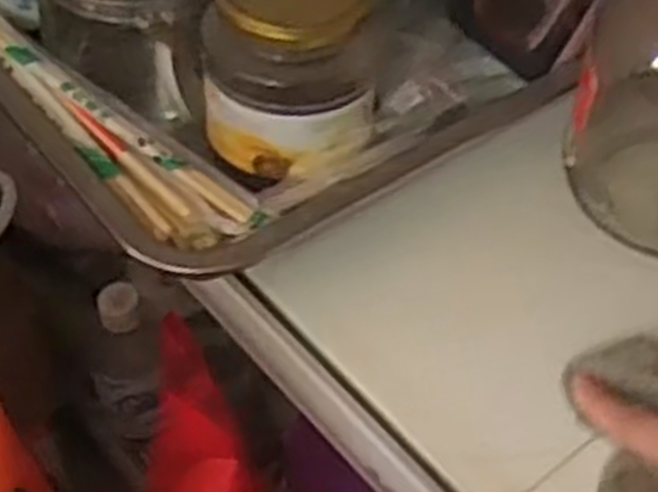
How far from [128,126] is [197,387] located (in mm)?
171

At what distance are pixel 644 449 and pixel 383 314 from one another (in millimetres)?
144

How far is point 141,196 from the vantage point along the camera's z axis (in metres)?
0.500

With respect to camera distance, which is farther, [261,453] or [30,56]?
[261,453]

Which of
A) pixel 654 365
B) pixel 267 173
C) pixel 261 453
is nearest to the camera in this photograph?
pixel 654 365

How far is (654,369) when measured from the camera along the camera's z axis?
47.2 centimetres

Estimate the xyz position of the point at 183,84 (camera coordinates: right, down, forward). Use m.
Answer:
(-0.076, -0.084, 0.559)

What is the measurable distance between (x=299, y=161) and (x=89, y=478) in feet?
1.710

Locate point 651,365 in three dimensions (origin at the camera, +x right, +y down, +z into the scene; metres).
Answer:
(0.148, 0.054, 0.473)

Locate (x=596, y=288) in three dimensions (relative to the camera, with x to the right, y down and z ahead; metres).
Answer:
(0.136, 0.021, 0.526)

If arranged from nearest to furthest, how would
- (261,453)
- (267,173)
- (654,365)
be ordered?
(654,365)
(267,173)
(261,453)

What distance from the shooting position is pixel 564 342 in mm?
511

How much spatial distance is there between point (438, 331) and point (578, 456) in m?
0.093

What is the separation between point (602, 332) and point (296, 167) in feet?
0.563

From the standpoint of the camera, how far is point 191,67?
557mm

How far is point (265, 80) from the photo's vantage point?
0.508m

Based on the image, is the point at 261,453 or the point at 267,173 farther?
the point at 261,453

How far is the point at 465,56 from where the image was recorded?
59.2 centimetres

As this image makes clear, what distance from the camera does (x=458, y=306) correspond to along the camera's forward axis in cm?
52.6

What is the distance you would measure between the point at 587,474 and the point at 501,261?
124 mm

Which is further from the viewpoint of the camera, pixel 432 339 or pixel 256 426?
pixel 256 426

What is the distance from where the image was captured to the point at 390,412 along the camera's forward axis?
19.15 inches

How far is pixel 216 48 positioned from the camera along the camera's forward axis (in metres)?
0.504
